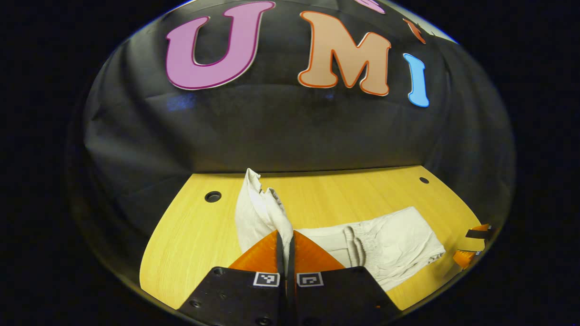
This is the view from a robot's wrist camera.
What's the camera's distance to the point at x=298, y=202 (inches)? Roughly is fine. Estimated at 18 inches.
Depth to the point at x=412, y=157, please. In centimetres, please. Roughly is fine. Approximately 62 centimetres.
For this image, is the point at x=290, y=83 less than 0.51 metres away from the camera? Yes.
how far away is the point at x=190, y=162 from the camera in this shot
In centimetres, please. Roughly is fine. I'd say 45 centimetres.
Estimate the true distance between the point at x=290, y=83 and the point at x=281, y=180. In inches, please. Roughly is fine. Around 15 inches, point to point.
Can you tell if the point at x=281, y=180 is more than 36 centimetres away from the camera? Yes.
